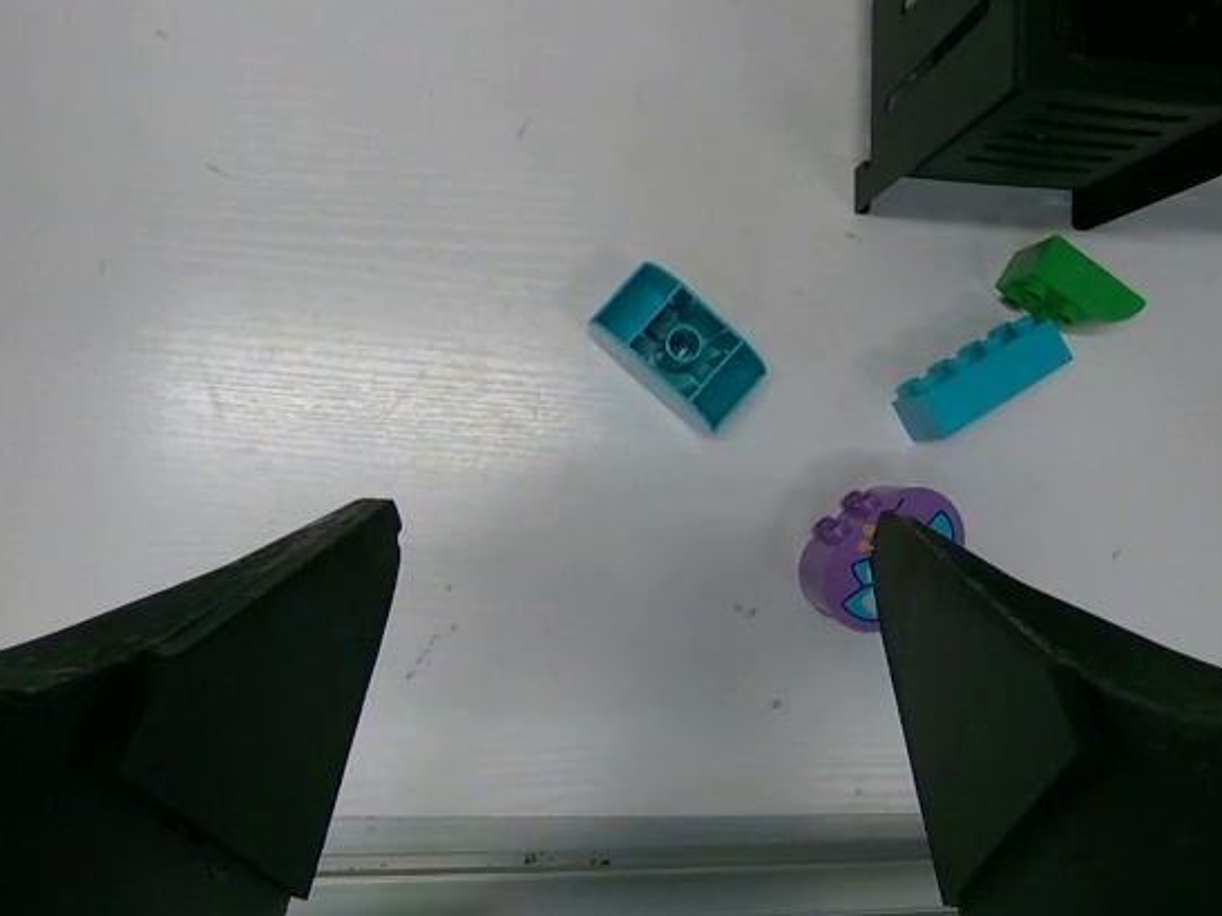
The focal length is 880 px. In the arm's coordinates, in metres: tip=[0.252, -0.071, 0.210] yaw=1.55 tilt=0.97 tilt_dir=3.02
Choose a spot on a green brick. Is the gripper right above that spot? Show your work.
Green brick: at (1051, 280)
Where the gripper would land: (574, 509)
Offset right in the image ≈ 0.185 m
Offset up in the image ≈ 0.093 m
Image right, in the arm's axes = (cos(yaw), sin(yaw)) = (cos(1.55), sin(1.55)) = (0.021, 1.000)
Image up, in the arm's axes = (-sin(yaw), cos(yaw)) = (-1.000, 0.021)
Move = offset right · image right + offset up · image up = 0.185 · (0.021, 1.000) + 0.093 · (-1.000, 0.021) = (-0.089, 0.187) m
Target = tip + move = (0.252, -0.071) + (-0.089, 0.187) = (0.163, 0.116) m
Distance to move = √((-0.089)² + 0.187²) = 0.207 m
Lined up (within 0.02 m)? 0.207 ≥ 0.02, so no
